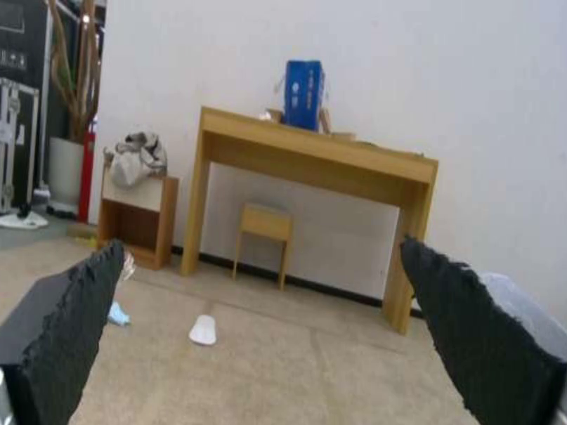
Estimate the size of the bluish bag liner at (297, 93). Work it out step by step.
Actual span ≈ 21.6 cm
Opposite edges: (284, 93), (321, 95)
Span in the image = √((321 - 284)² + (95 - 93)²) = 37 px
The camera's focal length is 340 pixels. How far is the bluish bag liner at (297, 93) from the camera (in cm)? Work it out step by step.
Distance = focal length · actual span / span in the image = 340 · 21.6 / 37 = 198.5 cm
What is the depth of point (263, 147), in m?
2.224
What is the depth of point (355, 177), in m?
2.236
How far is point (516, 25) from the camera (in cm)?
215.8
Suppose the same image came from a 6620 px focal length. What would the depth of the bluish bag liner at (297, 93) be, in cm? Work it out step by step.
Distance = focal length · actual span / span in the image = 6620 · 21.6 / 37 = 3864.6 cm
